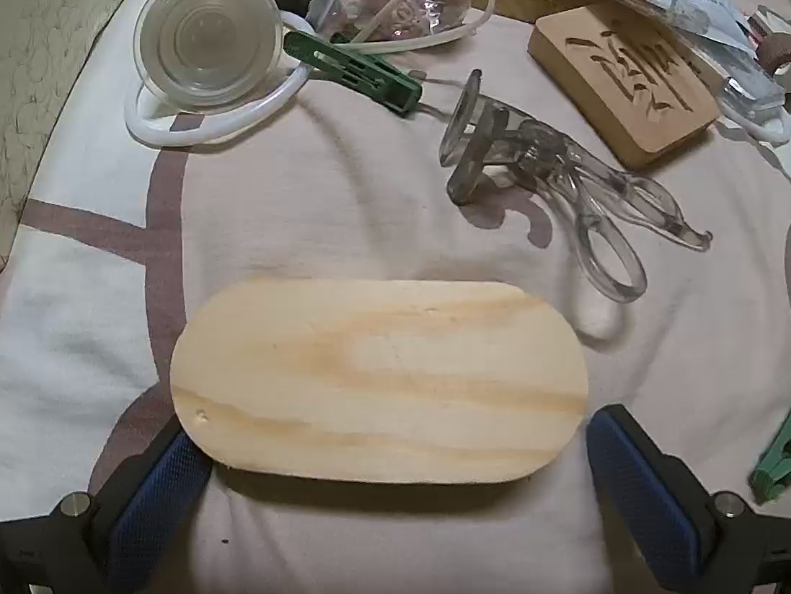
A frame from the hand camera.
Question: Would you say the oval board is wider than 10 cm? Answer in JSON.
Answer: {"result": false}

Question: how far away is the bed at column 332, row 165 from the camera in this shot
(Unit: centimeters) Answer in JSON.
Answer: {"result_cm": 13.1}

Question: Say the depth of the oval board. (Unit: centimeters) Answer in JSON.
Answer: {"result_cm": 8.4}

